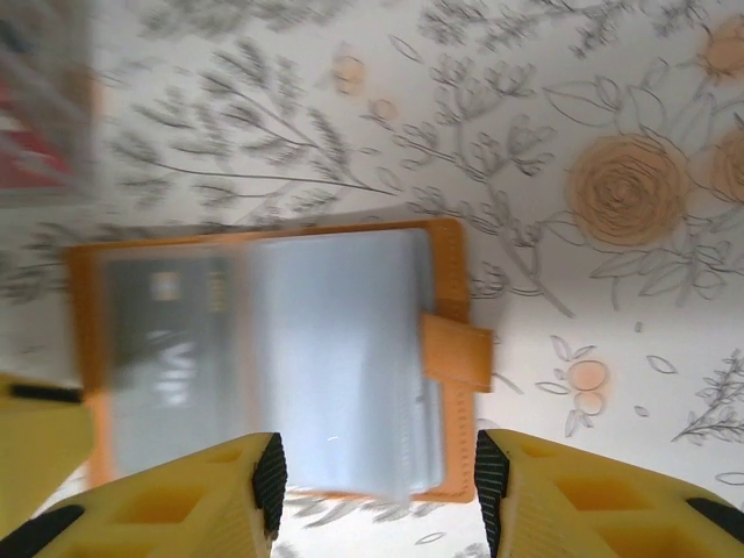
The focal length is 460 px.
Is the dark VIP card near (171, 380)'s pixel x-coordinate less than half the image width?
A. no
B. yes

B. yes

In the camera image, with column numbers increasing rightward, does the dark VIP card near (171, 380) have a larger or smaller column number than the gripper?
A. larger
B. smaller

B. smaller

